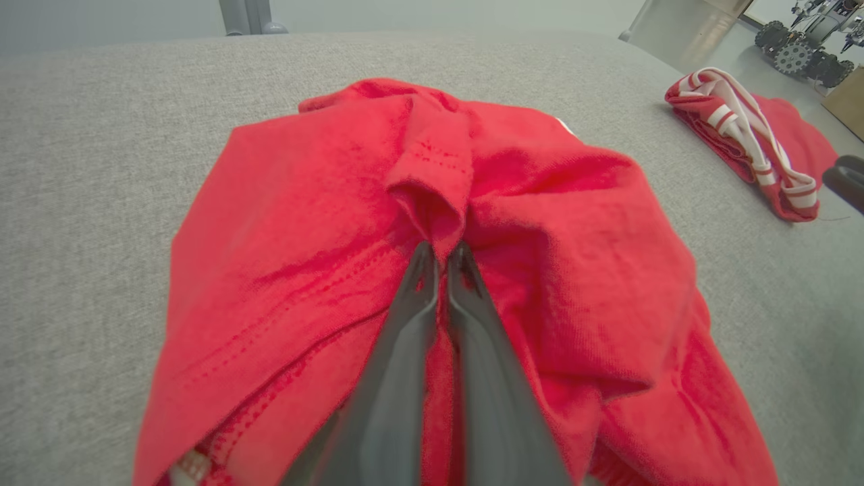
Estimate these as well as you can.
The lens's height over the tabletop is 12.2cm.
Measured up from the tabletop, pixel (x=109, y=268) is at 0.0cm.
